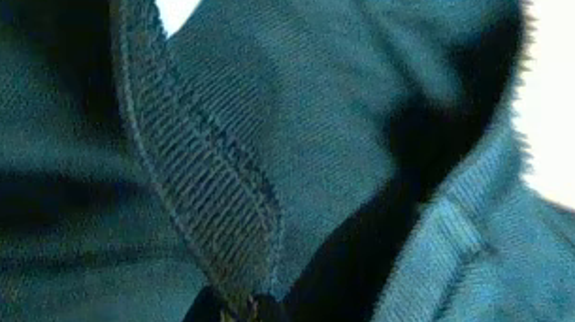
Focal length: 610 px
**I want to know how far pixel 53,211 is from the camera. Answer in m.**
Pixel 53,211 sits 0.127 m from the camera.

**Say which is nearer to the lens: pixel 396,185 or pixel 74,64.**
Between pixel 396,185 and pixel 74,64, the one that comes first in depth is pixel 74,64.

**Could you figure out which of pixel 542,283 and pixel 153,206 is farther away?**
Looking at pixel 542,283 and pixel 153,206, the one further back is pixel 542,283.

**How far away does pixel 396,232 sit from the point where this was shot? Answer in m.**
The distance between the lens and pixel 396,232 is 0.156 m.

**Pixel 460,110 is how far from the camera? Answer in m.**
The distance between the lens and pixel 460,110 is 0.148 m.

**Determine the distance from pixel 542,283 to pixel 74,64. Answer in m.**
Between pixel 542,283 and pixel 74,64, the distance is 0.137 m.

**How much distance lies between pixel 153,206 and pixel 396,185, point to point? Answer in m.**
The Euclidean distance from pixel 153,206 to pixel 396,185 measures 0.059 m.

**Now find how far pixel 460,110 is from pixel 396,232. Answer in m.**
Between pixel 396,232 and pixel 460,110, the distance is 0.034 m.

